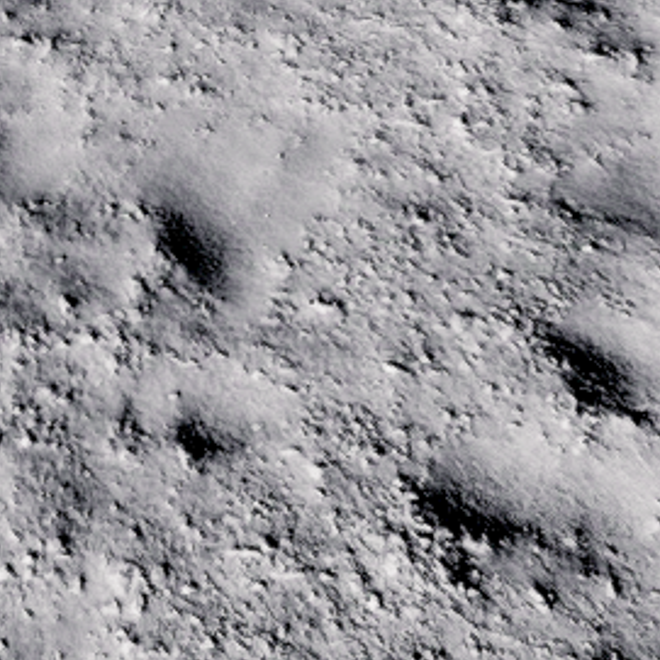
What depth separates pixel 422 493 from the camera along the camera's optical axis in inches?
146

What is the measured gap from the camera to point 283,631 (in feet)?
10.7

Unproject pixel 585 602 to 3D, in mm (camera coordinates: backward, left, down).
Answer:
(-3337, -1104, 1203)

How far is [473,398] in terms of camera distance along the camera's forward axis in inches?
160

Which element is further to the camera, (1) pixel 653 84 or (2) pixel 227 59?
(2) pixel 227 59

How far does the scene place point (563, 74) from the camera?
18.7ft

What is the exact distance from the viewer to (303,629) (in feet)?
10.7

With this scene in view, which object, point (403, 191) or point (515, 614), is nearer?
point (515, 614)

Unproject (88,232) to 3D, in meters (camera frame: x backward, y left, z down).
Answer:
(-4.96, 1.53, -0.57)

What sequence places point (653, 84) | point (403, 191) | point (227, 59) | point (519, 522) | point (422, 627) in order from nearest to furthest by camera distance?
point (422, 627) < point (519, 522) < point (403, 191) < point (653, 84) < point (227, 59)

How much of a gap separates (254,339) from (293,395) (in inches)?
17.6

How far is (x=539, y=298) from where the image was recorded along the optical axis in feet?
14.7

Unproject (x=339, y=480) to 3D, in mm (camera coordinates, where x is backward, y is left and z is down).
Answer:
(-3759, -39, 758)

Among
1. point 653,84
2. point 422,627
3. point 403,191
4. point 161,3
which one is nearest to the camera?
point 422,627

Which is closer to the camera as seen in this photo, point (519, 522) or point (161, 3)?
point (519, 522)

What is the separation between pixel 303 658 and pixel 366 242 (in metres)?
2.51

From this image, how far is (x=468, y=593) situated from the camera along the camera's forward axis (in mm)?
3372

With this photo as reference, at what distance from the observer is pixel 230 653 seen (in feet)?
10.5

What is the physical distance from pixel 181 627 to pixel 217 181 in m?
2.96

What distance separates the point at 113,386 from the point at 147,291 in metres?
0.69

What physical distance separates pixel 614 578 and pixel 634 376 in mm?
1127

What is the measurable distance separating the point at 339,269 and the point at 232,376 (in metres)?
0.95

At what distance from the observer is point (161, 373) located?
422 centimetres
